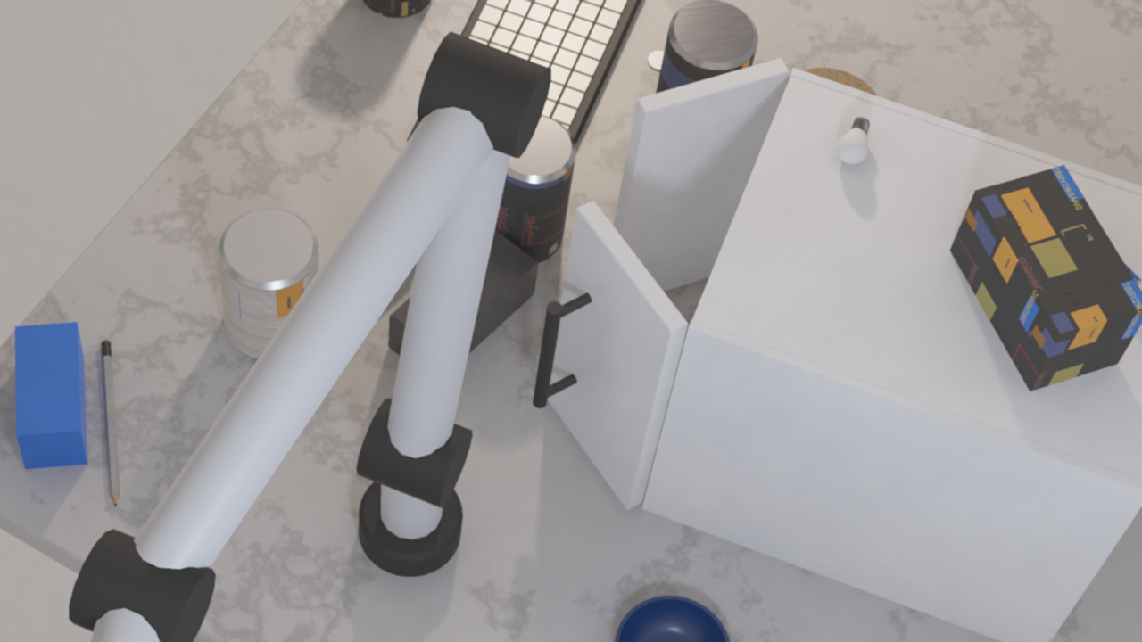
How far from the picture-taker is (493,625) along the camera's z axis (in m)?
1.610

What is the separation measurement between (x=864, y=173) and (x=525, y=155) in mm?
287

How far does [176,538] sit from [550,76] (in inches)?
13.85

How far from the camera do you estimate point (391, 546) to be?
5.241 feet

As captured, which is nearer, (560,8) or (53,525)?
(53,525)

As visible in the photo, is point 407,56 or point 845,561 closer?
point 845,561

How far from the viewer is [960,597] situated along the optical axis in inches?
63.38

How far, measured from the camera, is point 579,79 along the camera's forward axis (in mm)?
1867

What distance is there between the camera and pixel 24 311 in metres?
2.513

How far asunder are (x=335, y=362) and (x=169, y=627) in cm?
17.8

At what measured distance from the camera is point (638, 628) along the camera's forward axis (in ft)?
5.266

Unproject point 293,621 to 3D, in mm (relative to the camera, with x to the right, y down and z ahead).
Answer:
(-202, 219, 1597)

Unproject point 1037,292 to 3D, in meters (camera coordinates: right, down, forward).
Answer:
(0.299, -0.018, 1.404)

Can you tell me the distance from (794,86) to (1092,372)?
0.297 metres

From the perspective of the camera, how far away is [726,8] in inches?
70.94

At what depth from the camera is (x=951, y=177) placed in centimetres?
153.9

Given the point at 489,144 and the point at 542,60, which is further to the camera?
the point at 542,60

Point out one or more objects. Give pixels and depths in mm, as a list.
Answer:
- box (1047, 277): 1411 mm
- pencil (111, 421): 1663 mm
